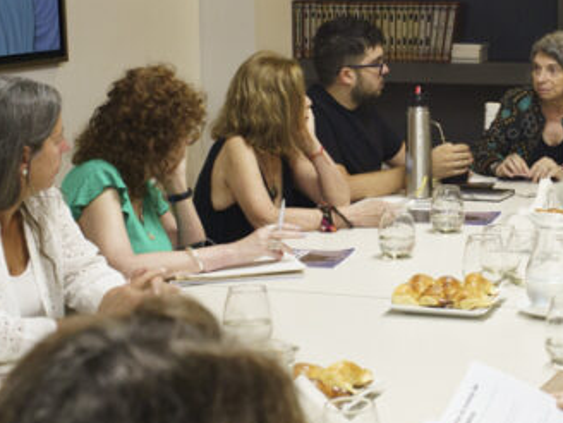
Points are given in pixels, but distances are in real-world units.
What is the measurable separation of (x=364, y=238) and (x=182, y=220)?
69 centimetres

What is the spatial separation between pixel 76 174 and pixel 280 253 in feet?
1.83

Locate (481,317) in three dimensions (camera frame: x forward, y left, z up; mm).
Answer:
(2484, -409, -217)

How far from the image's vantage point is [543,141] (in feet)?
15.4

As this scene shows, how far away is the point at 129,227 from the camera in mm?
3289

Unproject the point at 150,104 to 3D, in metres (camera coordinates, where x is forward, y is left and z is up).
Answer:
(3.18, 0.34, 0.28)

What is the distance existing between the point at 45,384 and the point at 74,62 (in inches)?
172

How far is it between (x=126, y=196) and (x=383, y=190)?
4.22 ft

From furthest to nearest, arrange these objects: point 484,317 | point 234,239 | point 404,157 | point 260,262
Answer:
point 404,157
point 234,239
point 260,262
point 484,317

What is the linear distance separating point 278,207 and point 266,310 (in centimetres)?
183

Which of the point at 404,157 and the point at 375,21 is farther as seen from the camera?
the point at 375,21

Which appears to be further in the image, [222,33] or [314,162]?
[222,33]

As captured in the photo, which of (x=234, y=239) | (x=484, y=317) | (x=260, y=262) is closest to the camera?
(x=484, y=317)

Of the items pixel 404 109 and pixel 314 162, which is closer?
pixel 314 162

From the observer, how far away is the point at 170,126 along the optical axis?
3209mm

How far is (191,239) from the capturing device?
387 cm

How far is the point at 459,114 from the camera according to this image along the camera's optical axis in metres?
6.07

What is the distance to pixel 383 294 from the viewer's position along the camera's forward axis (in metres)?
2.72

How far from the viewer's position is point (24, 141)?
2.53 meters

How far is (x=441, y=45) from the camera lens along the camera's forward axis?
5721 mm

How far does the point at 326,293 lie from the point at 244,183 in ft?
3.35

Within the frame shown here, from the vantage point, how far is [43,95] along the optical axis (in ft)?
8.46

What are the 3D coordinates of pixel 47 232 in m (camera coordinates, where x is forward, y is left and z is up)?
(2.69, 0.50, -0.05)
